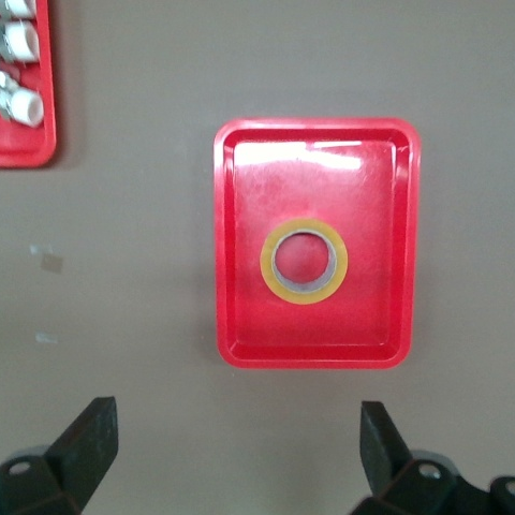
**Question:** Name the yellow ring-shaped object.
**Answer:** A roll of tape

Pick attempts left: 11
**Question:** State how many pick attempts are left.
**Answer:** 11 pick attempts

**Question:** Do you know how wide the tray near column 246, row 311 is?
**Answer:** 264 mm

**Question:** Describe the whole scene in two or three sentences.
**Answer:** The camera looks down on a plain grey surface with a shiny red tray that has a roll of yellow tape in it. Part of a second red tray, holding several items with white ends, is visible in the upper left corner. Two black gripper fingers reach in from the bottom corners, and a few small scraps or marks are on the surface at the left.

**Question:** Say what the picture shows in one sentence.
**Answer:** A roll of yellow tape sits in a red tray on a grey surface, with part of another red tray holding white-capped items at the upper left and two black gripper fingers at the bottom.

